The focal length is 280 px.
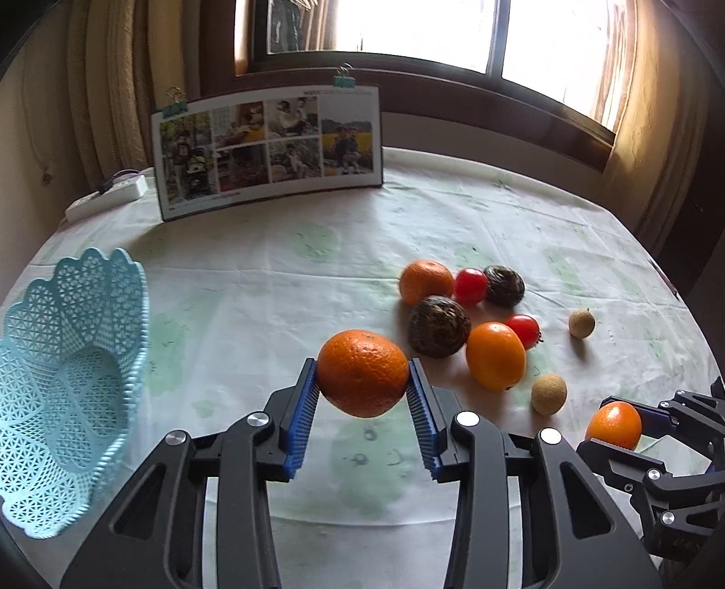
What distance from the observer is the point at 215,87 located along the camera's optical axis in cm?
53.1

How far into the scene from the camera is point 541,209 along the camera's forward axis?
37.7cm

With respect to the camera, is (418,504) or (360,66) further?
(360,66)

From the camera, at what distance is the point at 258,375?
0.512 ft

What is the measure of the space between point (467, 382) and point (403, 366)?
80 millimetres

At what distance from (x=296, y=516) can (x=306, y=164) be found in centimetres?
34.3

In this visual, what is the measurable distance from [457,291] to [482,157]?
644 mm

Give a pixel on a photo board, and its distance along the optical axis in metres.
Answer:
(267, 150), 0.289 metres

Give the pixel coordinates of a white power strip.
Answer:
(107, 198)

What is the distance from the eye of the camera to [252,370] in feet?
0.517

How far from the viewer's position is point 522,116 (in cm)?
57.5

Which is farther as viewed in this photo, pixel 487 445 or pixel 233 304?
pixel 233 304

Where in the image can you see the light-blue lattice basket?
[66,386]

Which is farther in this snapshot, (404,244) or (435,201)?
(435,201)

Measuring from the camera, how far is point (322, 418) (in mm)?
141

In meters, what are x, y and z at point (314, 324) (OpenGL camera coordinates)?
(-0.033, -0.020, -0.188)

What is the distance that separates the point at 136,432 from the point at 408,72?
901mm

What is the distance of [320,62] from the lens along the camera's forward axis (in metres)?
0.587

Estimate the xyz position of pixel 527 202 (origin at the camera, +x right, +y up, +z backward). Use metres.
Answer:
(0.267, 0.149, -0.383)

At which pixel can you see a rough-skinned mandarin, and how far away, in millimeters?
(362,381), 99 millimeters

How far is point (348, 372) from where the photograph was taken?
0.328 ft
